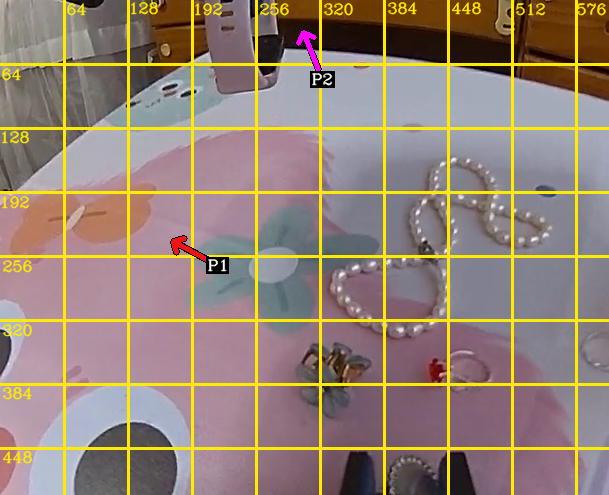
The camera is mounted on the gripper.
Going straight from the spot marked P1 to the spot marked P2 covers 774 millimetres.
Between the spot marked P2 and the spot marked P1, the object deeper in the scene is the spot marked P2.
